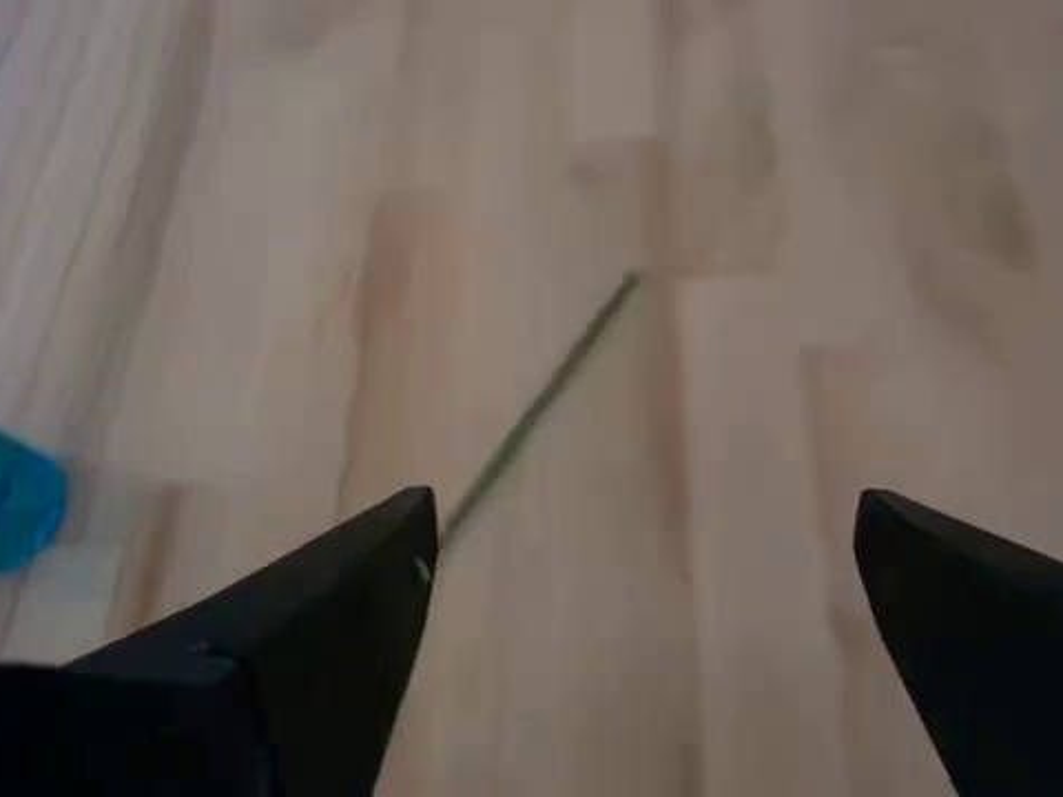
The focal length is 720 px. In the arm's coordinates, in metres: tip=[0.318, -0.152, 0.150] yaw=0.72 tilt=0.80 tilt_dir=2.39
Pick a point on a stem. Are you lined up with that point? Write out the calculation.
Stem: pixel (534, 417)
Where the gripper would land if lowered straight down: (671, 649)
Gap right in the image ≈ -0.050 m
Gap up in the image ≈ 0.089 m
Image right, in the arm's axes = (cos(yaw), sin(yaw)) = (cos(0.72), sin(0.72)) = (0.752, 0.659)
Image up, in the arm's axes = (-sin(yaw), cos(yaw)) = (-0.659, 0.752)
Move = gap right × image right + gap up × image up = -0.050 × (0.752, 0.659) + 0.089 × (-0.659, 0.752) = (-0.096, 0.034) m
Goal = tip + move = (0.318, -0.152) + (-0.096, 0.034) = (0.222, -0.118) m
Distance to move = √((-0.096)² + 0.034²) = 0.102 m
Lined up (within 0.02 m)? 0.102 ≥ 0.02, so no
